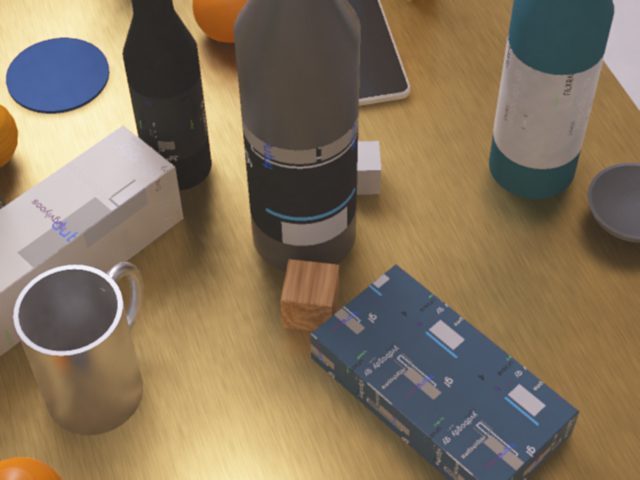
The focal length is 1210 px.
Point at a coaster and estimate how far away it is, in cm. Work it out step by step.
Location: (57, 75)
Edges: (7, 87), (107, 62)
Apparent span = sqrt((107 - 7)^2 + (87 - 62)^2) = 103 px
Actual span: about 9.5 cm
Depth = focal length * actual span / apparent span = 1210 * 9.5 / 103 = 111.6 cm
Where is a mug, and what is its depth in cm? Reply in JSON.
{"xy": [75, 321], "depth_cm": 91.2}
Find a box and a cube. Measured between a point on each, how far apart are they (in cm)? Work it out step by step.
Box: pixel (441, 383), depth: about 88.9 cm
Cube: pixel (309, 294), depth: about 93.4 cm
Offset across the image: about 11.6 cm
Depth offset = 93.4 - 88.9 = 4.5 cm
Total distance = sqrt(offset across the image^2 + depth offset^2) = sqrt(11.6^2 + 4.5^2) = 12.4 cm
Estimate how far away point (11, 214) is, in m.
0.948
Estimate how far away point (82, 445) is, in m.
0.903
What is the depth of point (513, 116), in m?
0.977
